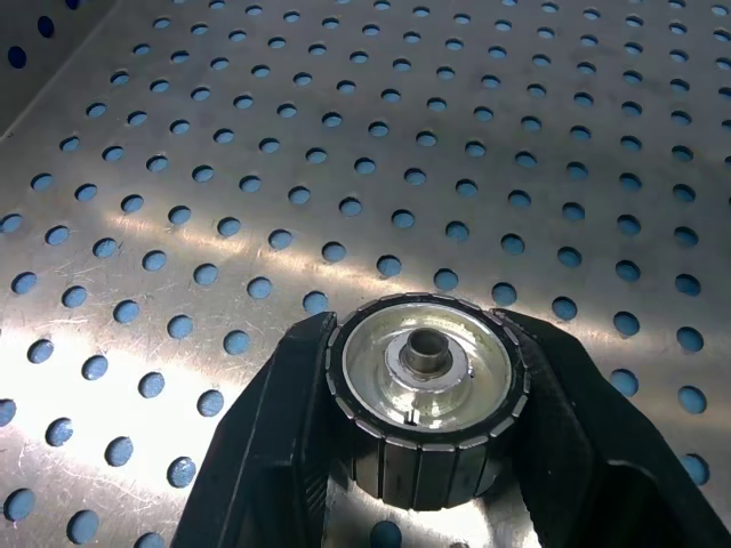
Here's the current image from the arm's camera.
[INFO] closer: the roller at (425, 394) or point (67, 389): The roller at (425, 394)
[INFO] est. distance point (147, 260) to point (34, 443): 5.3 cm
[INFO] depth reading for point (147, 260): 13.0 cm
[INFO] point (31, 432) depth value: 10.5 cm
[INFO] camera-nearest of point (103, 356) and point (26, 80): Point (103, 356)
[INFO] point (34, 443) depth value: 10.4 cm
[INFO] estimated 3D distance, point (103, 356) to the roller at (425, 394): 8.6 cm
[INFO] point (716, 264) range from camera: 12.6 cm
